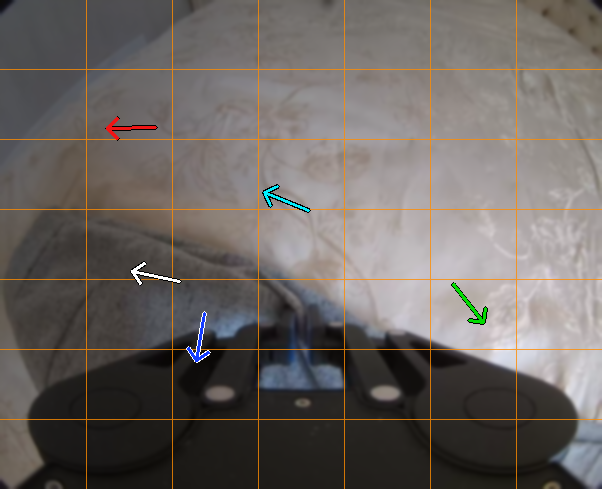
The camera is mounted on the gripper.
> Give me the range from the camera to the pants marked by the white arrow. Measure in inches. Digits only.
5.7
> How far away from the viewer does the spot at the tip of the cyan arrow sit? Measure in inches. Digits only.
7.9
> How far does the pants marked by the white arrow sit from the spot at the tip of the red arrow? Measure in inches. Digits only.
8.6
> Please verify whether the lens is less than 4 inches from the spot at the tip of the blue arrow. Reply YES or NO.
YES
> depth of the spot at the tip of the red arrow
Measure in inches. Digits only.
9.3
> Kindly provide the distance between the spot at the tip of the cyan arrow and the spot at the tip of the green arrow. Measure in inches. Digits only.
7.4
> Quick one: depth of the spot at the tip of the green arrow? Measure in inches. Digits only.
6.4
